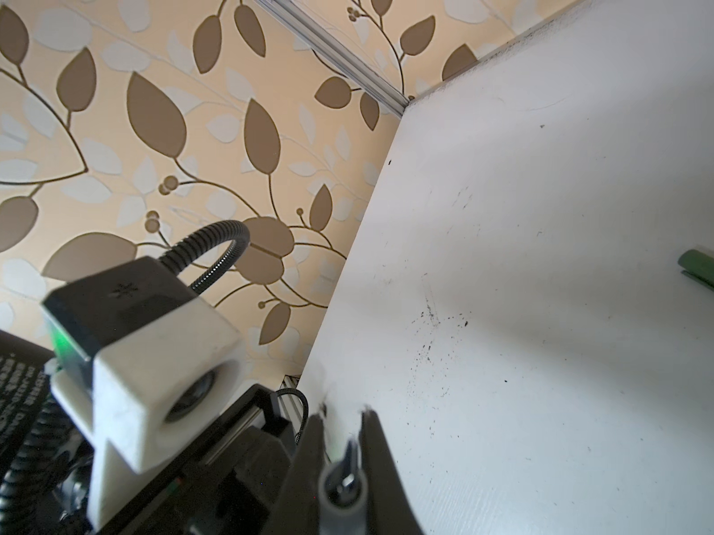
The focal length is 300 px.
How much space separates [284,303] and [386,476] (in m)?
0.705

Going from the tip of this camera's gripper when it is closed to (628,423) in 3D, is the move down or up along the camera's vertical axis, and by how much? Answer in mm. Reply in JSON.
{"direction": "down", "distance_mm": 58}

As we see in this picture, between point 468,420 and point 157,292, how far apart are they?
33.9cm

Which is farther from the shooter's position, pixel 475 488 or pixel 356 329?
pixel 356 329

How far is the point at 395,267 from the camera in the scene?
541mm

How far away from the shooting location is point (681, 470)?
205 mm

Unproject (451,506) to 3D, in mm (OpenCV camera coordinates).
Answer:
(95, 227, 315)

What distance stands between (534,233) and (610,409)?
172 millimetres

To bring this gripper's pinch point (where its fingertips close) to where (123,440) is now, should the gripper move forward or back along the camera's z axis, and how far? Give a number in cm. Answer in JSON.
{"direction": "back", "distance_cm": 2.5}

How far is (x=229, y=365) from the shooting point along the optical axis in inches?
3.32

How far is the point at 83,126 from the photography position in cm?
52.7

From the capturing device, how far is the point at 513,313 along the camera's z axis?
13.08 inches

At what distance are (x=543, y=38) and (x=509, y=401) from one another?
475 millimetres

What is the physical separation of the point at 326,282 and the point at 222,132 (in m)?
0.412

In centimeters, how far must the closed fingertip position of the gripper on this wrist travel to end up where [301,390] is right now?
62.6

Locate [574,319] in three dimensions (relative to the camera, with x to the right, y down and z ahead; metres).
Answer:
(0.195, 0.044, 0.283)

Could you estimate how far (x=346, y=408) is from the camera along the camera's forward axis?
516 millimetres

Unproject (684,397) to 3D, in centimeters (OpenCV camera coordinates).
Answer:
(21.7, 8.1, 21.4)

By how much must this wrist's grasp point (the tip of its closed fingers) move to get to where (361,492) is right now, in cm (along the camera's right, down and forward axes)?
(0.7, -0.3, -3.0)

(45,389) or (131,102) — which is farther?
(131,102)

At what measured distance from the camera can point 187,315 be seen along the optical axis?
0.081 meters

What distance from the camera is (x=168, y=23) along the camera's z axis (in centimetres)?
56.8

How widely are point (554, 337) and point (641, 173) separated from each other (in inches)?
6.18

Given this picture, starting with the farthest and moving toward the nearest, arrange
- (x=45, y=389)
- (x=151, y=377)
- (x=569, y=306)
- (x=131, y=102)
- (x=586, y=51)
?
(x=131, y=102) > (x=586, y=51) > (x=569, y=306) > (x=45, y=389) > (x=151, y=377)

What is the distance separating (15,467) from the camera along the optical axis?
10.6 centimetres

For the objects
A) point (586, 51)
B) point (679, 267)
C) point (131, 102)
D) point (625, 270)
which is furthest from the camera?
point (131, 102)

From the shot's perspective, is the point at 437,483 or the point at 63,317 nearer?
the point at 63,317
